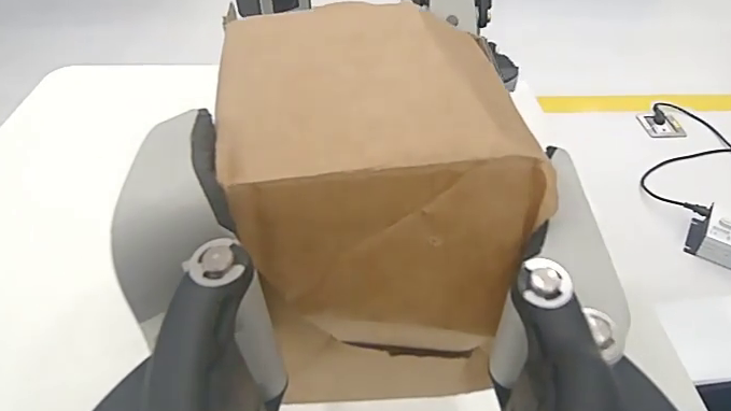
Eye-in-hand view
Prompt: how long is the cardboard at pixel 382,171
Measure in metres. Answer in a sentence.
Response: The actual length of the cardboard at pixel 382,171 is close to 0.100 meters.

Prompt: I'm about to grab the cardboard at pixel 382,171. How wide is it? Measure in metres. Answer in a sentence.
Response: The real width of the cardboard at pixel 382,171 is roughly 0.063 meters.

